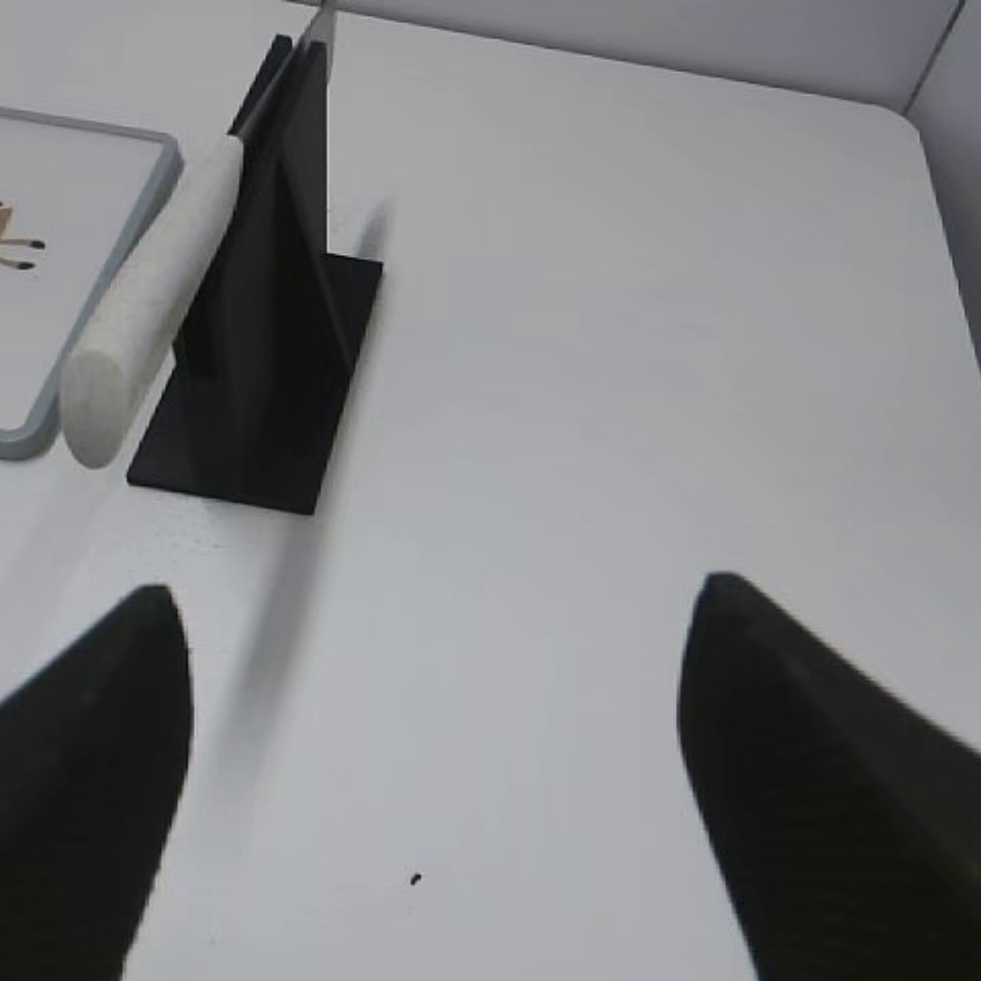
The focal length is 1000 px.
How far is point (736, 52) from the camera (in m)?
0.656
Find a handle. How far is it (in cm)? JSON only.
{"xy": [111, 368], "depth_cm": 25.9}
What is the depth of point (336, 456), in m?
0.431
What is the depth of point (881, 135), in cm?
63.1
